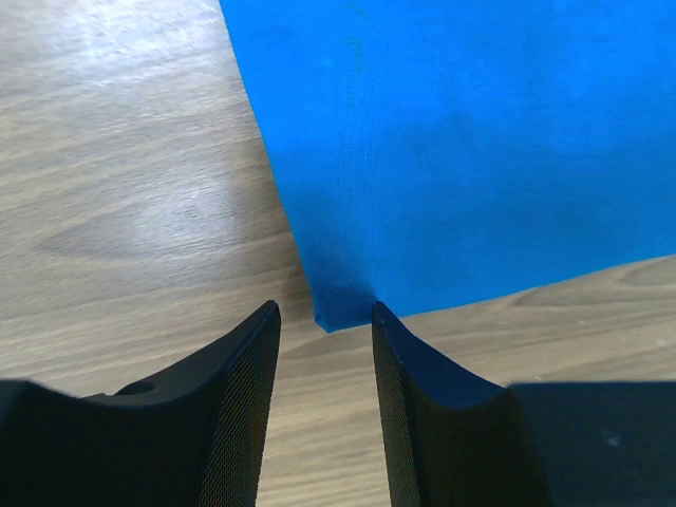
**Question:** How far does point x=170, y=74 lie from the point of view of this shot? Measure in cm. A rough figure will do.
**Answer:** 12

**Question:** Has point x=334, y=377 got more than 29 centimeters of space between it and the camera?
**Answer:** No

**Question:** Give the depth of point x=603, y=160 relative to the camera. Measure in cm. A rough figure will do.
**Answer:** 14

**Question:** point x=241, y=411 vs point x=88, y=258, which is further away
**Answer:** point x=88, y=258

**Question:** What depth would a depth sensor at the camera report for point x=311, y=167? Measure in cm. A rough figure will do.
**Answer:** 13

